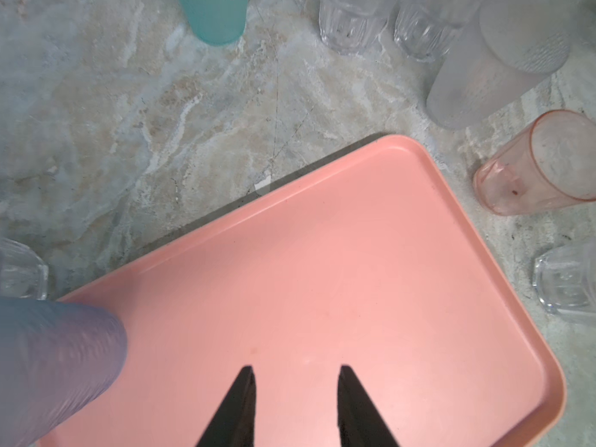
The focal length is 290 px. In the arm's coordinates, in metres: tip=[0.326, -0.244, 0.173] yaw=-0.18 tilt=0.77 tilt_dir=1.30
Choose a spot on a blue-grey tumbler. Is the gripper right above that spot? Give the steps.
Blue-grey tumbler: at (25, 363)
Where the gripper would land: (281, 332)
Error right in the picture ≈ -0.114 m
Error up in the picture ≈ -0.001 m
Picture right, in the arm's axes = (cos(yaw), sin(yaw)) = (cos(-0.18), sin(-0.18)) = (0.984, -0.179)
Picture up, in the arm's axes = (-sin(yaw), cos(yaw)) = (0.179, 0.984)
Move = error right * picture right + error up * picture up = -0.114 * (0.984, -0.179) + (-0.001) * (0.179, 0.984) = (-0.112, 0.019) m
Target = tip + move = (0.326, -0.244) + (-0.112, 0.019) = (0.214, -0.225) m
Length of the move = sqrt((-0.112)^2 + 0.019^2) = 0.114 m
Lined up (within 0.02 m)? 0.114 >= 0.02, so no
